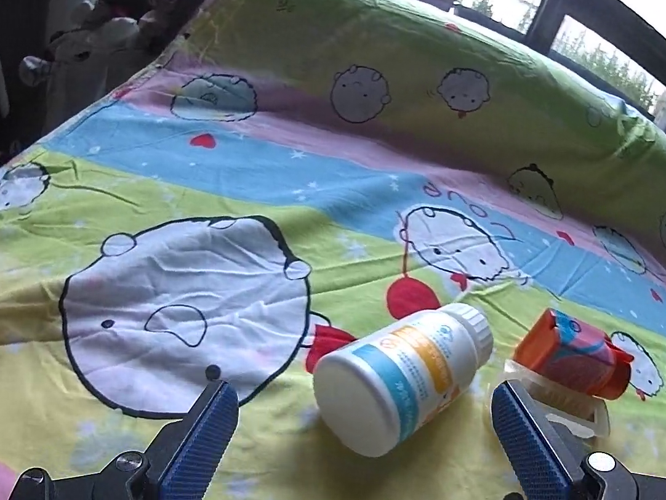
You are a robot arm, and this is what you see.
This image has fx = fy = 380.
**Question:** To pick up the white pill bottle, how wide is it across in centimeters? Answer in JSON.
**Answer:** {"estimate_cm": 4.7}

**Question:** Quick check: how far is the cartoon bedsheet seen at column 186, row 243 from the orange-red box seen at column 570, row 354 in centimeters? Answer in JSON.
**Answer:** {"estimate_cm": 24.7}

